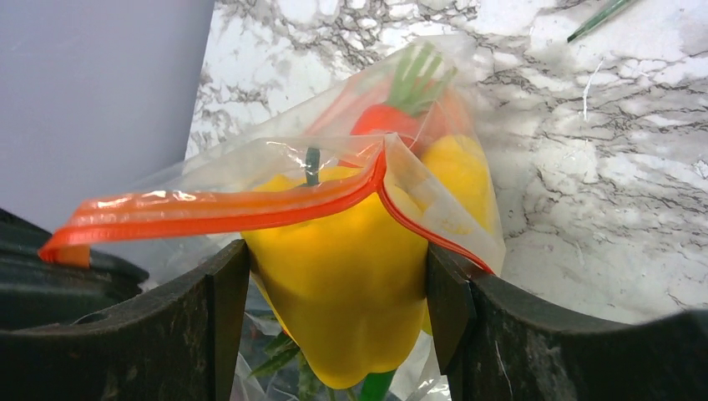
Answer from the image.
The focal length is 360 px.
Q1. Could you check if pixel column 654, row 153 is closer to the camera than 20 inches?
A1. yes

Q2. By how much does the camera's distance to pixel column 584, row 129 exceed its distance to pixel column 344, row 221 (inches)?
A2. 5.3 inches

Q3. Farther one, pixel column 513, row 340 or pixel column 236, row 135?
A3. pixel column 236, row 135

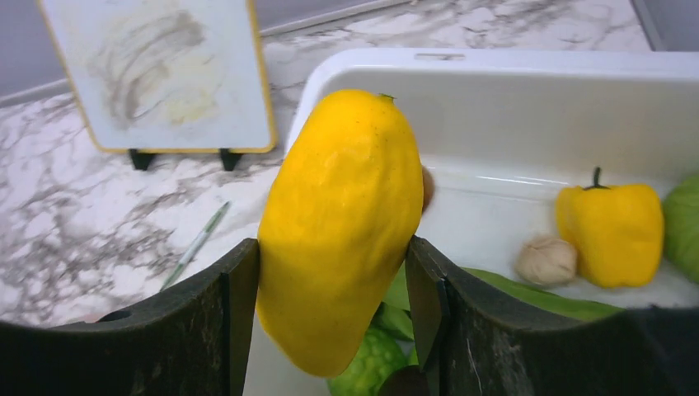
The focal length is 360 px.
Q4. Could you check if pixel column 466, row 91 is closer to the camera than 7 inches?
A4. no

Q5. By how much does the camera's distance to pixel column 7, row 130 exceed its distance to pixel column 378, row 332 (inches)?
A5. 12.6 inches

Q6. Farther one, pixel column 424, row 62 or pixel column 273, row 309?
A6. pixel column 424, row 62

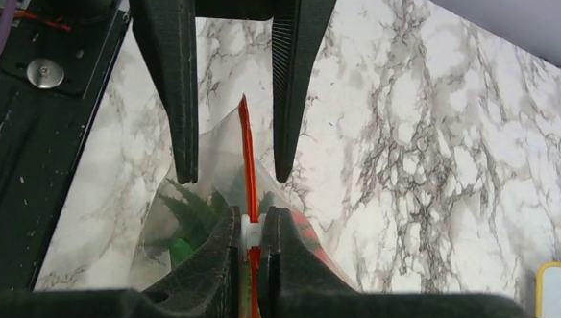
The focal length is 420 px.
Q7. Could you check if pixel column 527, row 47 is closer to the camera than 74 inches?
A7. yes

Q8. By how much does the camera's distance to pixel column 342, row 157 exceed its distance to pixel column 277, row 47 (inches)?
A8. 12.6 inches

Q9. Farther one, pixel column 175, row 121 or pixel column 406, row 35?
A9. pixel column 406, row 35

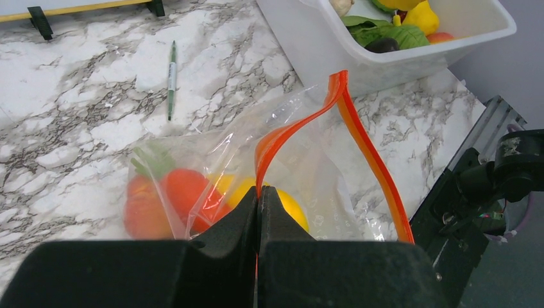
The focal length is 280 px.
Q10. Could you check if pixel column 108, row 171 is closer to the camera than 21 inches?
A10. yes

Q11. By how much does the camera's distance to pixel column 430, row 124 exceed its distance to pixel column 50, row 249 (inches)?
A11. 20.0 inches

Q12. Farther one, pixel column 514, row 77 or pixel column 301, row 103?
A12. pixel column 514, row 77

